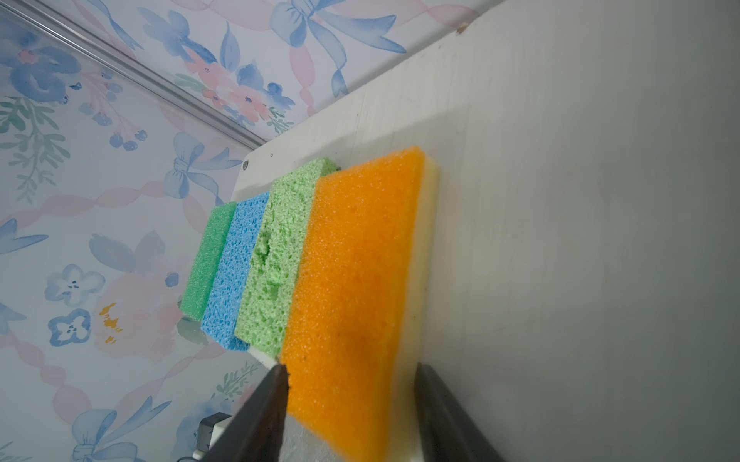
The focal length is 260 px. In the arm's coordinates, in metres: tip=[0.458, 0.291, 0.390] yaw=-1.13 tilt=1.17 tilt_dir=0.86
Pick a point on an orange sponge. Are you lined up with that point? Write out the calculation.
Orange sponge: pixel (353, 335)
Where the gripper would land, going straight down: (358, 379)
Offset right in the picture ≈ -0.002 m
Offset up in the picture ≈ 0.015 m
Picture right, in the arm's axes = (cos(yaw), sin(yaw)) = (cos(-1.13), sin(-1.13)) = (0.427, -0.904)
Picture up, in the arm's axes = (-sin(yaw), cos(yaw)) = (0.904, 0.427)
Move = offset right * picture right + offset up * picture up = -0.002 * (0.427, -0.904) + 0.015 * (0.904, 0.427) = (0.013, 0.008) m
Goal = tip + move = (0.458, 0.291) + (0.013, 0.008) = (0.471, 0.299) m
Distance to move = sqrt(0.013^2 + 0.008^2) = 0.015 m
Lined up (within 0.02 m)? 0.015 < 0.02, so yes
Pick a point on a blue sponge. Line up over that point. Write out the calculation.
Blue sponge: pixel (224, 300)
Where the gripper would land, going straight down: (358, 379)
Offset right in the picture ≈ -0.153 m
Offset up in the picture ≈ 0.061 m
Picture right, in the arm's axes = (cos(yaw), sin(yaw)) = (cos(-1.13), sin(-1.13)) = (0.427, -0.904)
Picture up, in the arm's axes = (-sin(yaw), cos(yaw)) = (0.904, 0.427)
Move = offset right * picture right + offset up * picture up = -0.153 * (0.427, -0.904) + 0.061 * (0.904, 0.427) = (-0.010, 0.164) m
Goal = tip + move = (0.458, 0.291) + (-0.010, 0.164) = (0.448, 0.455) m
Distance to move = sqrt((-0.010)^2 + 0.164^2) = 0.164 m
Already lined up (within 0.02 m)? 0.164 >= 0.02, so no
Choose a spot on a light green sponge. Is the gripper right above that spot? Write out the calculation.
Light green sponge: pixel (278, 247)
Where the gripper would land, going straight down: (358, 379)
Offset right in the picture ≈ -0.066 m
Offset up in the picture ≈ 0.075 m
Picture right, in the arm's axes = (cos(yaw), sin(yaw)) = (cos(-1.13), sin(-1.13)) = (0.427, -0.904)
Picture up, in the arm's axes = (-sin(yaw), cos(yaw)) = (0.904, 0.427)
Move = offset right * picture right + offset up * picture up = -0.066 * (0.427, -0.904) + 0.075 * (0.904, 0.427) = (0.040, 0.092) m
Goal = tip + move = (0.458, 0.291) + (0.040, 0.092) = (0.498, 0.383) m
Distance to move = sqrt(0.040^2 + 0.092^2) = 0.100 m
Lined up (within 0.02 m)? 0.100 >= 0.02, so no
